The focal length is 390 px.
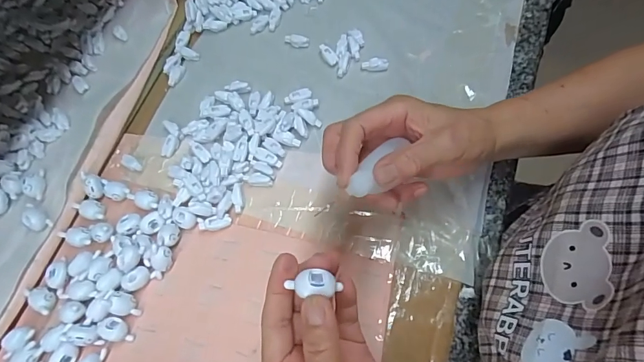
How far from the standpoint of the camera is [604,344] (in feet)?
0.606

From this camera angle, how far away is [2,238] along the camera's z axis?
1.186ft

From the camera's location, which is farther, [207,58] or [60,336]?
[207,58]

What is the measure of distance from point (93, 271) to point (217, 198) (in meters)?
0.125

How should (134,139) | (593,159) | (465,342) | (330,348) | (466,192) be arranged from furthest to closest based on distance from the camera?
(134,139) > (466,192) > (465,342) > (593,159) > (330,348)

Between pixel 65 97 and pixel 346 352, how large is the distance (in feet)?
1.300

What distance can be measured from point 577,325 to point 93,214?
0.395 m

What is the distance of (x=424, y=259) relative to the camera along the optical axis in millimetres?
337

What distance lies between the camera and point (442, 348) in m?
0.312

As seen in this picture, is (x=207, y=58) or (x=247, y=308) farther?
(x=207, y=58)

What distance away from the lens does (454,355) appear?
0.312 metres

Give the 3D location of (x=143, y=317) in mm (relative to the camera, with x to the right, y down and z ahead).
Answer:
(-155, 119, 338)

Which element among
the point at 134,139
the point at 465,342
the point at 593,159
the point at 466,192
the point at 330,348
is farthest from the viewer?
the point at 134,139

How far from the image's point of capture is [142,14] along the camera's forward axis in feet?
1.498

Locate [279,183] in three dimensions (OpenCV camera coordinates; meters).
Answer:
(-0.042, 0.003, 0.379)

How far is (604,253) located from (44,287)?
0.428 metres

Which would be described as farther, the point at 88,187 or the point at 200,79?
the point at 200,79

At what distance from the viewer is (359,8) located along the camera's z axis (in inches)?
18.31

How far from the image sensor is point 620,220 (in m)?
0.216

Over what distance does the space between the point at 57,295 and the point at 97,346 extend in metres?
0.062

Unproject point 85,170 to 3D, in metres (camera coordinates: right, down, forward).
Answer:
(-0.233, -0.010, 0.383)

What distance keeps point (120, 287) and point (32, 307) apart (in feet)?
0.261

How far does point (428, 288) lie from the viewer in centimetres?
32.8
